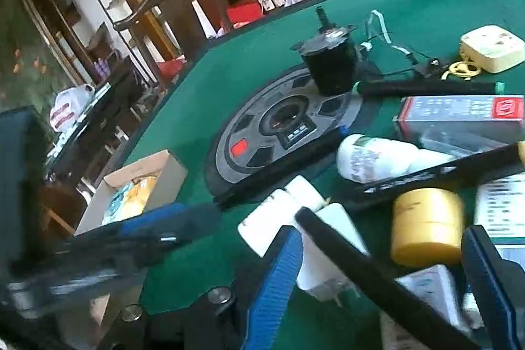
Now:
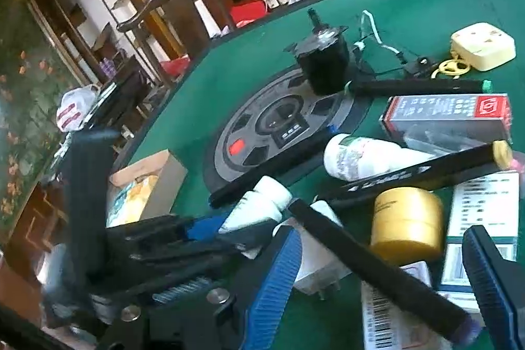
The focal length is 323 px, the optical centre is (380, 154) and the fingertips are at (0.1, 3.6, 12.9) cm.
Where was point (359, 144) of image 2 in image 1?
[375, 144]
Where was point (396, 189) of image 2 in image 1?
[417, 190]
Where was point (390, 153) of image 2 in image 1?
[409, 153]
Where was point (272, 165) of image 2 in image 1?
[279, 166]
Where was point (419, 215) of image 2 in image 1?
[443, 217]
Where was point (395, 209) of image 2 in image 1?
[418, 210]
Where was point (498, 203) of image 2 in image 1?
[524, 204]
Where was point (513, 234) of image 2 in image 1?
out of view
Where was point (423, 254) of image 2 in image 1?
[446, 256]
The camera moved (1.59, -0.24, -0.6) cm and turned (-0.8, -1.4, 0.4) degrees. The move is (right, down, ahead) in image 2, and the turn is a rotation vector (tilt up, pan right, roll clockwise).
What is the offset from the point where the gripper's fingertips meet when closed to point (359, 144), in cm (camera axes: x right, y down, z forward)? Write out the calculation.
Match in image 1: (375, 144)
Lens distortion: small
Corrected for the turn = (375, 144) rotated by (0.8, 1.4, -0.4) degrees = (383, 139)
Parallax in x = 383 - 359 = 24 px
Pixels from centre = 383 - 380 = 3 px
Depth = (focal length · move right - pixels from centre · move ahead) / parallax = (323 · 1.59 - 3 · (-0.6)) / 24 = (513.57 - (-1.8)) / 24 = 515.37 / 24 = 21.5 cm
Right of the camera = (x - centre x) · depth / focal length = (359 - 380) · 21.5 / 323 = -1.4 cm
Down from the camera = (y - centre y) · depth / focal length = (144 - 154) · 21.5 / 323 = -0.7 cm
From the fingertips = (right, down, depth) - fingertips = (-1.4, -0.7, 21.5) - (0.1, 3.6, 12.9) = (-1.5, -4.3, 8.6) cm
Between the fingers? no
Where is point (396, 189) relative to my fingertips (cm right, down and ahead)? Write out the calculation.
Match in image 1: (417, 190)
Lens distortion: small
Corrected for the turn = (417, 190) rotated by (0.8, 1.4, -0.4) degrees = (425, 185)
Parallax in x = 425 - 396 = 29 px
Pixels from centre = 425 - 380 = 45 px
Depth = (focal length · move right - pixels from centre · move ahead) / parallax = (323 · 1.59 - 45 · (-0.6)) / 29 = (513.57 - (-27)) / 29 = 540.57 / 29 = 18.6 cm
Right of the camera = (x - centre x) · depth / focal length = (396 - 380) · 18.6 / 323 = 0.9 cm
Down from the camera = (y - centre y) · depth / focal length = (189 - 154) · 18.6 / 323 = 2.0 cm
From the fingertips = (right, down, depth) - fingertips = (0.9, 2.0, 18.6) - (0.1, 3.6, 12.9) = (0.8, -1.6, 5.7) cm
Between the fingers? no
